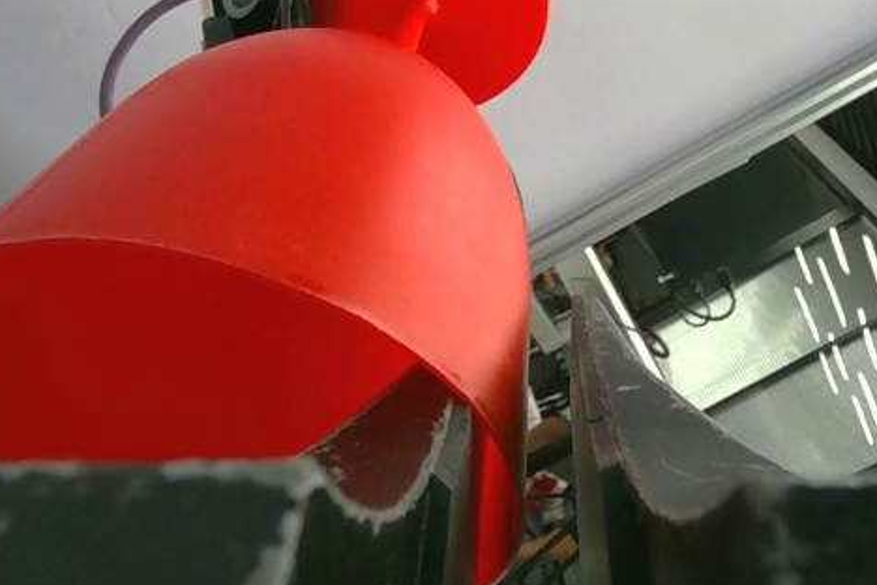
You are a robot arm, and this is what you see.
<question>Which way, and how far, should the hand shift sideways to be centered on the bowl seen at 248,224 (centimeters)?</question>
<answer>left 3.5 cm</answer>
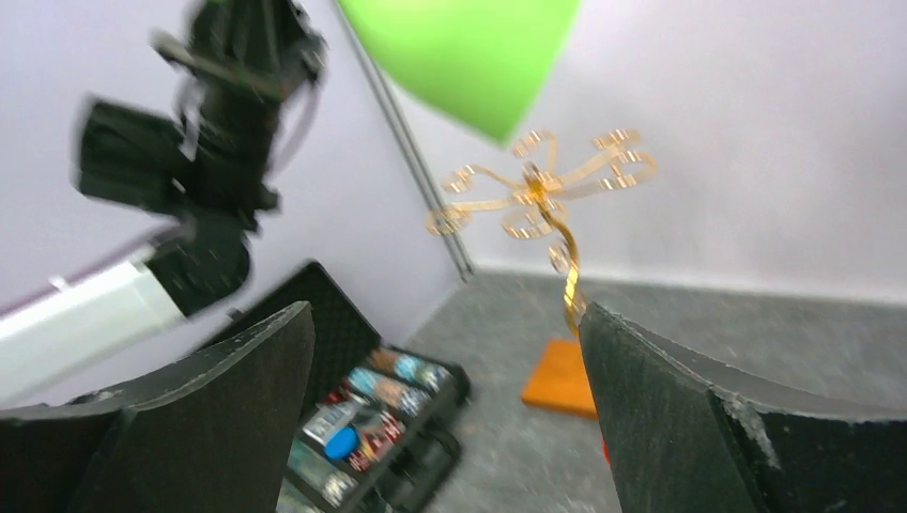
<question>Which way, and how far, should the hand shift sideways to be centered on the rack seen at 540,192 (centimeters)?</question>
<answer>right 9.7 cm</answer>
